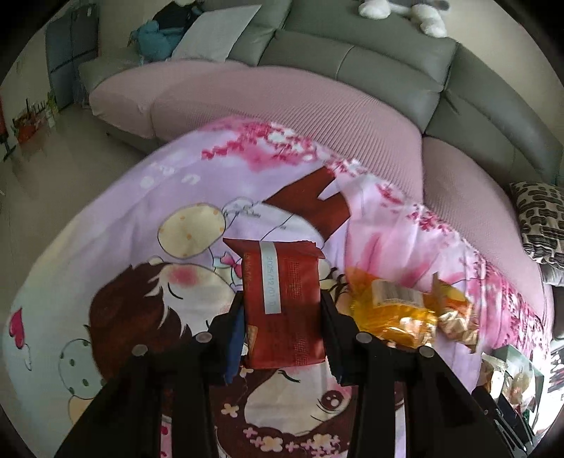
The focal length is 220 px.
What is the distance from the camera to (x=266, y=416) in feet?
0.415

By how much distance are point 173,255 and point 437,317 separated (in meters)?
0.245

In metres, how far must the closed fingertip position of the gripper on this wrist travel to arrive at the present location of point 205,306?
0.071

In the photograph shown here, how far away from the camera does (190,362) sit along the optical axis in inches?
2.41

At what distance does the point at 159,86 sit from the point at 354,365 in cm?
83.1

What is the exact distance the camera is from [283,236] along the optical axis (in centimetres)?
20.2

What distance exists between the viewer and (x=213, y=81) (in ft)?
1.591

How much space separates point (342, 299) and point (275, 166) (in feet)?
0.586

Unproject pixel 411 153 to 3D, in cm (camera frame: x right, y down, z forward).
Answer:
(32.2, -22.1, 43.4)

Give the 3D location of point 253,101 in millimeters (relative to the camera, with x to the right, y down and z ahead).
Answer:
(-62, -323, 416)

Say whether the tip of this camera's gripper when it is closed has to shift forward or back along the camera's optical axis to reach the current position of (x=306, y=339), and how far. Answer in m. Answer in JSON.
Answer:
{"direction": "back", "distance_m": 0.031}

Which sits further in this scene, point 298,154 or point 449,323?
point 298,154

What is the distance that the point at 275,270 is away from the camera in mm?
106

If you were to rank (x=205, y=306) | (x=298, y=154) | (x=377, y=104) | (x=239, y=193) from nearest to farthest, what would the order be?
1. (x=205, y=306)
2. (x=239, y=193)
3. (x=298, y=154)
4. (x=377, y=104)

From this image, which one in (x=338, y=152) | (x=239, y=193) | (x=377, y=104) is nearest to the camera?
(x=239, y=193)

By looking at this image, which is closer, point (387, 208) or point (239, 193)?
point (239, 193)

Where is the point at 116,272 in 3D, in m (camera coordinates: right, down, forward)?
(-0.153, 0.027, 0.157)

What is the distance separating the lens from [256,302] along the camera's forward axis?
10.1 centimetres

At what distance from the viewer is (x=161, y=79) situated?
1.704 feet

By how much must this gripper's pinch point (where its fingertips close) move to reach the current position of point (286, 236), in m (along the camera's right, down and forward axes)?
(0.005, -0.040, 0.072)

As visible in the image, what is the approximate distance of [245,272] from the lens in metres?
0.104

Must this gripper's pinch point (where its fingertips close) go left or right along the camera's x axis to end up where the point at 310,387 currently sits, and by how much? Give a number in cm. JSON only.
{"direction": "right", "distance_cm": 2.3}

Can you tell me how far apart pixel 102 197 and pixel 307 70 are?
2.759 feet

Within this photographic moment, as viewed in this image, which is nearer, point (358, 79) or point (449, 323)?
point (449, 323)

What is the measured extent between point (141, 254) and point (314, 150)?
27.4cm

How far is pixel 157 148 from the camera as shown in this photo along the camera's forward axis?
576mm

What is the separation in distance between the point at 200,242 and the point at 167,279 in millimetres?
44
